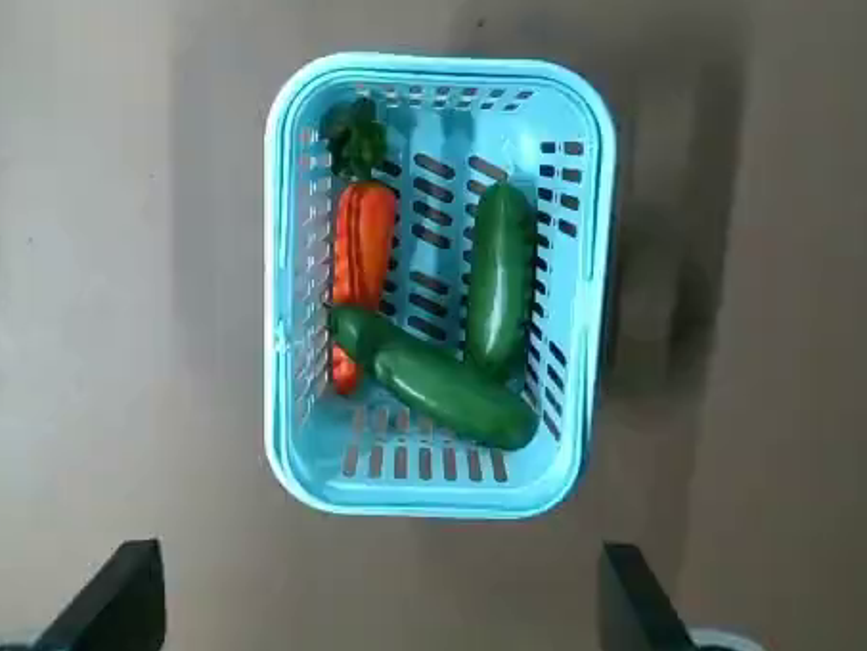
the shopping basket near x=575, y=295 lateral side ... right
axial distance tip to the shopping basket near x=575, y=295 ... 30.4 centimetres
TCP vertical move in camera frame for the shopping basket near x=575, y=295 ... up
